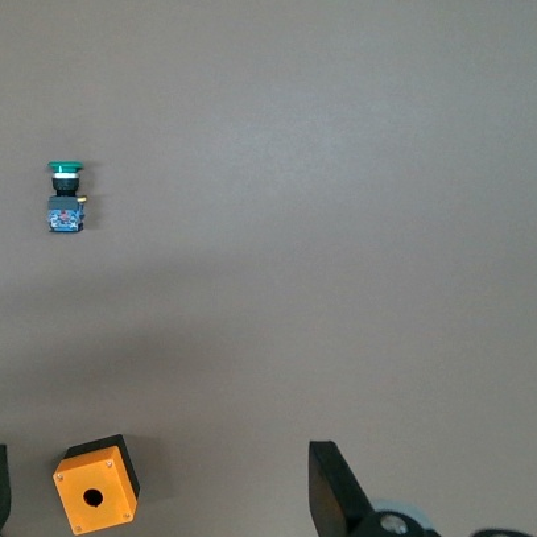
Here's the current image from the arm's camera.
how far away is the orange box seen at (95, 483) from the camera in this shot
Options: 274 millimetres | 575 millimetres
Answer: 575 millimetres
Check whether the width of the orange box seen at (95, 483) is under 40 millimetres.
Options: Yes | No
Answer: No
